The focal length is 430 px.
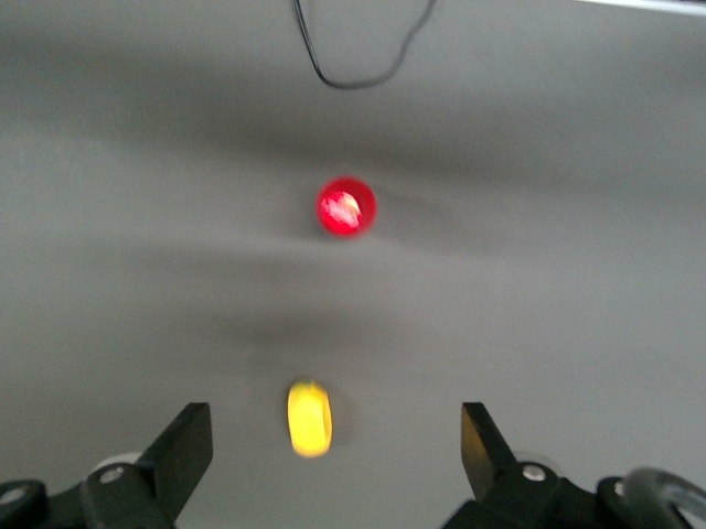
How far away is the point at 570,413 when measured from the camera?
50.6 cm

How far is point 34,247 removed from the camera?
1.530 ft

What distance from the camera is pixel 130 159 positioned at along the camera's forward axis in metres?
0.451

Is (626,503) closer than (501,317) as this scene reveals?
Yes

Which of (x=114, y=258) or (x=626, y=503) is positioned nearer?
(x=626, y=503)

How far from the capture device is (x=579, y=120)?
44.9 centimetres

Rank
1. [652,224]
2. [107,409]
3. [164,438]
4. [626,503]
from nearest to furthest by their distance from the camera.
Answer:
[626,503], [164,438], [652,224], [107,409]

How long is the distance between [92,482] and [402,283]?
398 mm

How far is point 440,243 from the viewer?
0.469 m

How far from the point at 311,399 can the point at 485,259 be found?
9.68 inches

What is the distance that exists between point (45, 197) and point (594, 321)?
2.057ft

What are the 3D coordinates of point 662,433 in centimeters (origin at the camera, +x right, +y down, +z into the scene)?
(37.0, 20.5, 51.2)

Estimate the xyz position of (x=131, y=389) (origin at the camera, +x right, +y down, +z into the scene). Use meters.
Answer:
(-0.265, 0.146, 0.495)

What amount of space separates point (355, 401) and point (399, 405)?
0.052 m

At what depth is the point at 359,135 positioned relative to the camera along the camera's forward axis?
449 mm

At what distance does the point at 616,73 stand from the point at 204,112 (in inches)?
17.06

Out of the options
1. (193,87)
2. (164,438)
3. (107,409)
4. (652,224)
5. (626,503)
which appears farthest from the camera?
(107,409)

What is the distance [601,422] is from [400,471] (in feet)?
0.818

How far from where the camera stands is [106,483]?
0.306 ft

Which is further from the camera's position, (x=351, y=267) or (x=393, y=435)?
(x=393, y=435)

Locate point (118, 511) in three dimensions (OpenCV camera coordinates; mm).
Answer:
(-45, 46, 78)

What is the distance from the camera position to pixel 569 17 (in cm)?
43.1

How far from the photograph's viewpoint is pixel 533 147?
0.453 meters
